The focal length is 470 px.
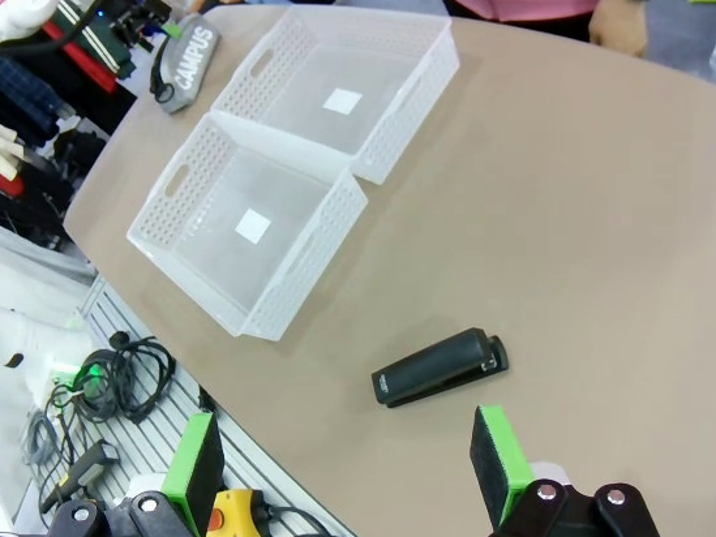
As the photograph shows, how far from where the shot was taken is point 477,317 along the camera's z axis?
0.434 metres

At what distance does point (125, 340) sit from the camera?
83.2 cm

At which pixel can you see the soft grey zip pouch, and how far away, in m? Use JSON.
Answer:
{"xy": [185, 59], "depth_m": 0.802}

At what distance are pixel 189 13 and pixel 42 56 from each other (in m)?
1.027

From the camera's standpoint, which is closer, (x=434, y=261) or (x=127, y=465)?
(x=434, y=261)

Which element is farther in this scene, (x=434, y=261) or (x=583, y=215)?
(x=434, y=261)

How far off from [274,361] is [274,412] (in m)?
0.057

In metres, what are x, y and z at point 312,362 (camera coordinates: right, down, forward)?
(-0.048, 0.100, 0.494)

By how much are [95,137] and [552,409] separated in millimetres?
3375

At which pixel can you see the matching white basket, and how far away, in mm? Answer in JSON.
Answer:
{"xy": [425, 93], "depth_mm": 517}

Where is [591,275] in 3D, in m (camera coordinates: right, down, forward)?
(0.213, 0.005, 0.398)

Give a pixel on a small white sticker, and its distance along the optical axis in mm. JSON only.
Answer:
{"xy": [252, 224], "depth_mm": 608}

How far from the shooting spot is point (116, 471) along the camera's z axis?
29.51 inches

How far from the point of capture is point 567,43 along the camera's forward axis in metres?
0.496

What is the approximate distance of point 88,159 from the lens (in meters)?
2.860

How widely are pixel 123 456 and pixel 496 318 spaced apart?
2.356 feet

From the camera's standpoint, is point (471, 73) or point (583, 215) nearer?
point (583, 215)

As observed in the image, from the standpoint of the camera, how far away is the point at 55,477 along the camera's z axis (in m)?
0.811

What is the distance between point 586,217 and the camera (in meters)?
0.419

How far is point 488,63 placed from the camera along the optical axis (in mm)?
537
